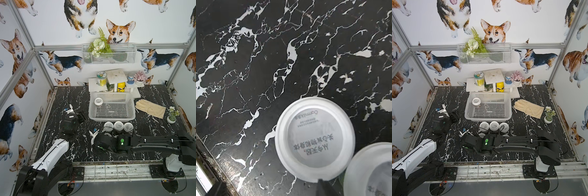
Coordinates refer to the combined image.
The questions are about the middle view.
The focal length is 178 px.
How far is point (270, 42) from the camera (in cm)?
27.2
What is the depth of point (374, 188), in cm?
14.8
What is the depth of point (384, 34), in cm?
25.1
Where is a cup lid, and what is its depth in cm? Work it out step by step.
Location: (314, 138)
Opposite edges: (275, 144), (354, 134)
Size in the image = √((354 − 275)² + (144 − 134)²) = 80 px
Real size ≈ 7.1 cm
Depth = focal length × real size ÷ size in the image = 178 × 7.1 ÷ 80 = 15.8 cm
